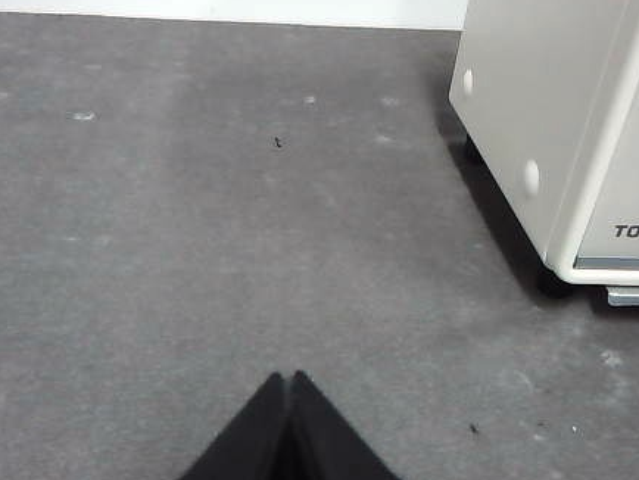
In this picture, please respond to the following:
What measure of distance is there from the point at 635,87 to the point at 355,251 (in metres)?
0.160

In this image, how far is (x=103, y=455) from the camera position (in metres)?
0.245

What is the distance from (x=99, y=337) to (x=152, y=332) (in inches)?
0.91

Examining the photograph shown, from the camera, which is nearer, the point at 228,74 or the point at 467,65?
the point at 467,65

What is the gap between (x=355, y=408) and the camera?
274mm

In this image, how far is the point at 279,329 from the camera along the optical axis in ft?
1.014

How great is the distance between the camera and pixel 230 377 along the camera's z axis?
28.2 cm

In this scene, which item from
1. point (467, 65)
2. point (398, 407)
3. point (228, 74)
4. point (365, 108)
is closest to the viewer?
point (398, 407)

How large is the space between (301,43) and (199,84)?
0.487 ft

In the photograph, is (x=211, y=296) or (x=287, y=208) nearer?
(x=211, y=296)

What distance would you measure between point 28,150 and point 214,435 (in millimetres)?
269

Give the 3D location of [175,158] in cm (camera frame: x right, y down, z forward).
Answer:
(-9.6, -5.5, 44.1)

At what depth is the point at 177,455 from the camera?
248 mm

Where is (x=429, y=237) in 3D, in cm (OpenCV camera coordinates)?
(6.2, -0.1, 38.3)

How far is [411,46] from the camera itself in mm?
670

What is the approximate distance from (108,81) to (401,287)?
1.087ft

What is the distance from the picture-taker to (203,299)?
0.322 metres

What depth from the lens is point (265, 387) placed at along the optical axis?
12.4cm

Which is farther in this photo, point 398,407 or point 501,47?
point 501,47

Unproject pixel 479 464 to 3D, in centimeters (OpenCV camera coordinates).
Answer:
(6.0, 8.4, 25.7)

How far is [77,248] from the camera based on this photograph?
349 mm

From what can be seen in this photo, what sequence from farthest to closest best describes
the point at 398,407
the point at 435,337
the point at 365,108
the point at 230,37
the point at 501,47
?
the point at 230,37 → the point at 365,108 → the point at 501,47 → the point at 435,337 → the point at 398,407

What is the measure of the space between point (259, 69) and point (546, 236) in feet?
1.147
